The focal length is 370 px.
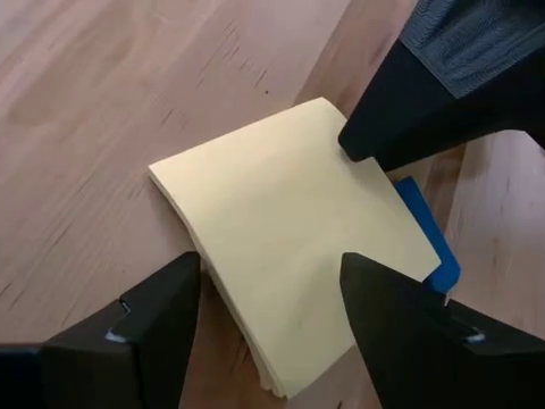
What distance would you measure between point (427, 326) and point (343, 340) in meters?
0.056

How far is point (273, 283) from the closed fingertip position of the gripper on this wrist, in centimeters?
0.6

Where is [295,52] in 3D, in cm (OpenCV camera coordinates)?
(1.0, -6.4, 15.7)

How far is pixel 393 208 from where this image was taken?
14.3 centimetres

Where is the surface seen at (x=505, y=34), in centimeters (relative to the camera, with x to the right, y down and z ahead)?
(6.3, -4.6, 10.5)

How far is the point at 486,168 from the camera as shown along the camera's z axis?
0.200m

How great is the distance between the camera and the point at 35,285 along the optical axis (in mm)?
93

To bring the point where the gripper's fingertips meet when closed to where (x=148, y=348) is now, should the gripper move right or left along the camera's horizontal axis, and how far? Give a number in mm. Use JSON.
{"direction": "left", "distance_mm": 23}

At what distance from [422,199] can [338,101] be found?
0.056 meters

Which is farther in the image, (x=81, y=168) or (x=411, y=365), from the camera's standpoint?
(x=81, y=168)

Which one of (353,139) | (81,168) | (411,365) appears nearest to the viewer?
(411,365)

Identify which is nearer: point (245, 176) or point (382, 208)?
point (245, 176)

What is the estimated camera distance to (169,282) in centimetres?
8.2

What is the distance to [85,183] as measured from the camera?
0.105 metres

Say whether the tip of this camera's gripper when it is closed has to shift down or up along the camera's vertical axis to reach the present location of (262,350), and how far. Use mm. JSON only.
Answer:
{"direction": "down", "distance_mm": 23}

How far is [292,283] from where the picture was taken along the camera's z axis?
0.117 metres

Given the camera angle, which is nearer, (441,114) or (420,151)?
(441,114)

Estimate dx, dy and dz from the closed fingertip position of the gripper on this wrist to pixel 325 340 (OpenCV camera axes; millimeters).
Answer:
(15, 23, 8)

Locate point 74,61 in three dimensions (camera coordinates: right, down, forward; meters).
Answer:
(-0.063, -0.045, 0.112)

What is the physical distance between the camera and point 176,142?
0.122m

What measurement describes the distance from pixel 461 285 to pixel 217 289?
11.9 centimetres

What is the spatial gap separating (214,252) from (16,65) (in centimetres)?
8.1

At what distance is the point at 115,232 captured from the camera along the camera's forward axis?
0.349 ft

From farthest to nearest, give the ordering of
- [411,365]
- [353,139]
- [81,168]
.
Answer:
[353,139] > [81,168] > [411,365]

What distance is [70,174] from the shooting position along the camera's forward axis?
0.342ft

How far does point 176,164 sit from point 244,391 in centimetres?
7.3

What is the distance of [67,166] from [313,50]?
113mm
